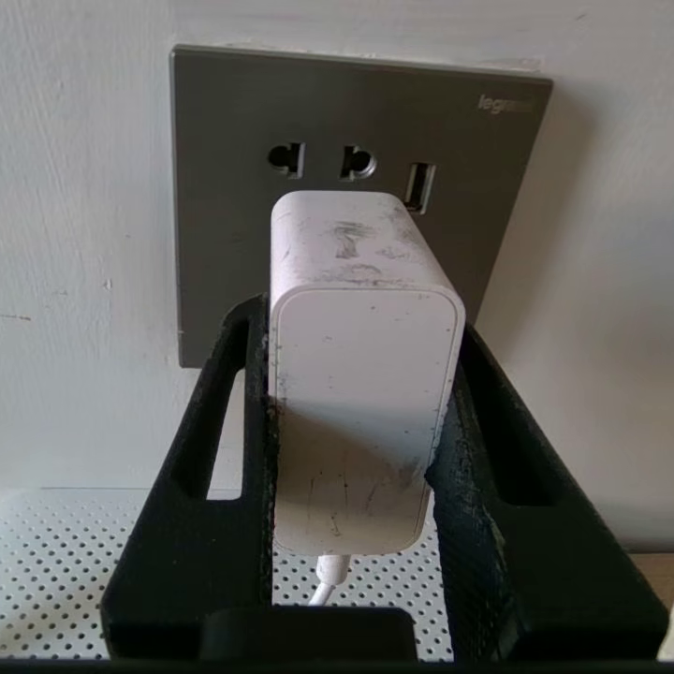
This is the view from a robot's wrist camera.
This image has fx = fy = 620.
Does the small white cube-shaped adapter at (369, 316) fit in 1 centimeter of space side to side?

Nope

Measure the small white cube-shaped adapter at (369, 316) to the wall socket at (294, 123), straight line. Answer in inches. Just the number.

2.9

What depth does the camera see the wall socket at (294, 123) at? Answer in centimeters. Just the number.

14.2

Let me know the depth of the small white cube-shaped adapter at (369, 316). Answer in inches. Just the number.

3.4

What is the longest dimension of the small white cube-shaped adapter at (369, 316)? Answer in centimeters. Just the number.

6.7

